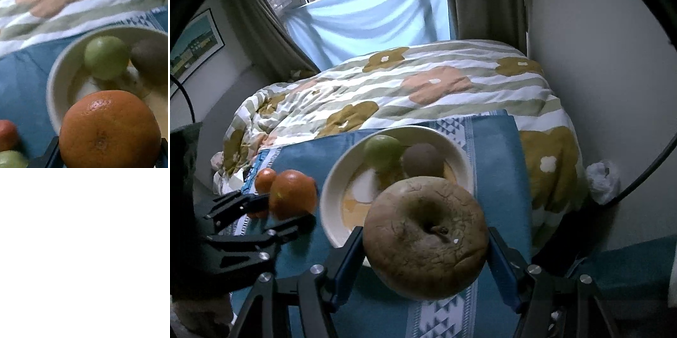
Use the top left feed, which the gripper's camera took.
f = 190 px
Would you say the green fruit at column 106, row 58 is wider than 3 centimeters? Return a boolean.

True

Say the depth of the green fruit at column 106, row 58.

20.9 centimeters.

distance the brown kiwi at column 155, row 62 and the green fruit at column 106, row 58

5.8 centimeters.

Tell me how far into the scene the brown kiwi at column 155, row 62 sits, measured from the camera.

22.1 centimeters.

